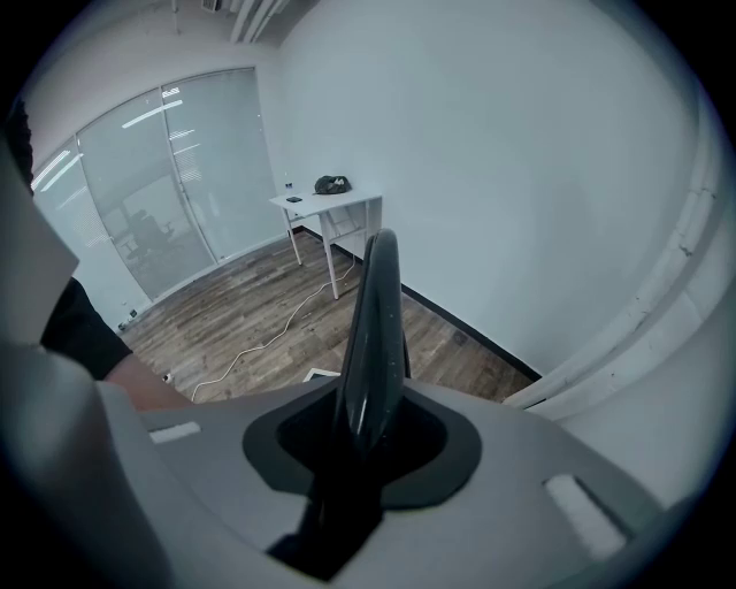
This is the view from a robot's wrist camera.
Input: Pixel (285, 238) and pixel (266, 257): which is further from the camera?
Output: pixel (285, 238)
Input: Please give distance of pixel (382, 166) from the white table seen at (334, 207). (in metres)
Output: 0.46
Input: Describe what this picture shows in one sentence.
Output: A fisheye view over a grey and black device shows a mostly empty room with a wood-look floor, pale walls, glass panels and a small white table in the corner, with part of a person's arm at the left.
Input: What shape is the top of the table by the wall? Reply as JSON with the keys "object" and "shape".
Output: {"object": "table top", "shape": "rectangular"}
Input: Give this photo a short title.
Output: Corner of a Sparse Office Room
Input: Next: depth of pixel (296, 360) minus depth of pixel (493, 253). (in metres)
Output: 0.29
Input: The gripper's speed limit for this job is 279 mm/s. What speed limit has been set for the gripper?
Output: 279 mm/s
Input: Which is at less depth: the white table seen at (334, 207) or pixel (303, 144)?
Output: white table seen at (334, 207)
